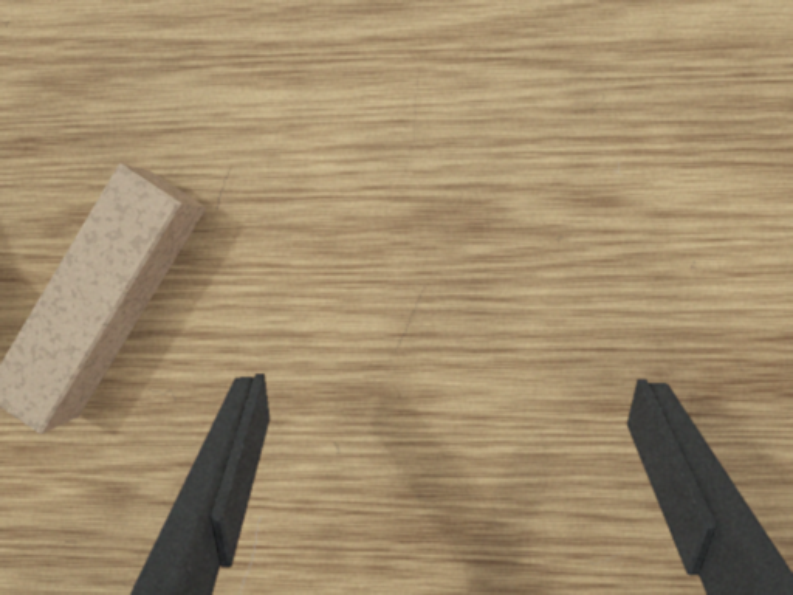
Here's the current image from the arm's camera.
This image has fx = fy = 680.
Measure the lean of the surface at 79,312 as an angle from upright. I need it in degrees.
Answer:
90 deg
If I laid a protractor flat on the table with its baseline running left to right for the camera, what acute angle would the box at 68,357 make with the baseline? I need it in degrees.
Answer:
57 deg
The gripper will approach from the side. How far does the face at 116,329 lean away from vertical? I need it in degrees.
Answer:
0 deg
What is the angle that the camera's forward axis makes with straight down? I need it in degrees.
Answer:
6 deg
